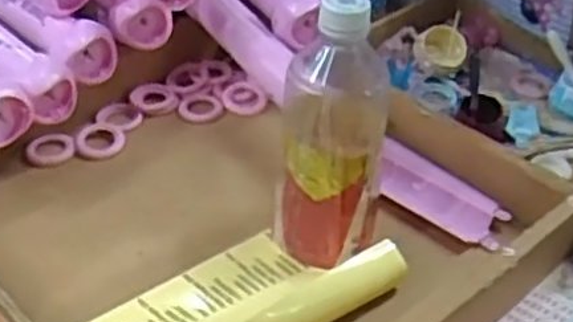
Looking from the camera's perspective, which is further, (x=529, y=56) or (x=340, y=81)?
(x=529, y=56)

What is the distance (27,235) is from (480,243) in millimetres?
315

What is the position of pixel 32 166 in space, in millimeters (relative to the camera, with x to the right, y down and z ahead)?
(-194, 4, 668)

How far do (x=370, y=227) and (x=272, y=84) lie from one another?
0.131 m

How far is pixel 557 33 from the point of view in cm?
74.7

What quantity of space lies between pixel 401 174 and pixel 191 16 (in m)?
0.222

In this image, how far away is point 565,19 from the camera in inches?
28.95

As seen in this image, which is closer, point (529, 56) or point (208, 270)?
point (208, 270)

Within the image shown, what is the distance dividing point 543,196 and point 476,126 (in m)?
0.084

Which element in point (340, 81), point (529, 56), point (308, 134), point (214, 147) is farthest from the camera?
point (529, 56)

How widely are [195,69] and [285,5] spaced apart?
4.51 inches

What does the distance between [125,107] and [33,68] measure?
101 mm

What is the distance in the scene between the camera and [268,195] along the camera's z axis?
2.081 feet

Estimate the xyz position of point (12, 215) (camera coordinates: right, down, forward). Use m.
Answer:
(-0.191, 0.038, 0.612)

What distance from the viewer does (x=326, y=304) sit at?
21.31 inches

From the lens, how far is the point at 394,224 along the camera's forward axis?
61.6cm

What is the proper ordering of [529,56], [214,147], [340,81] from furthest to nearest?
[529,56], [214,147], [340,81]

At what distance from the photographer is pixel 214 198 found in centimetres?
63.7

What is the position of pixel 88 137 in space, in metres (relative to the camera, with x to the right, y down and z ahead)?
(-0.157, -0.019, 0.688)

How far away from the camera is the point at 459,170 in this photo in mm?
652

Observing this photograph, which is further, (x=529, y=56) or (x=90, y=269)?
(x=529, y=56)

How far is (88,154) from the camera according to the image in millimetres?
674

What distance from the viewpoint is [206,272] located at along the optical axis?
0.570 m
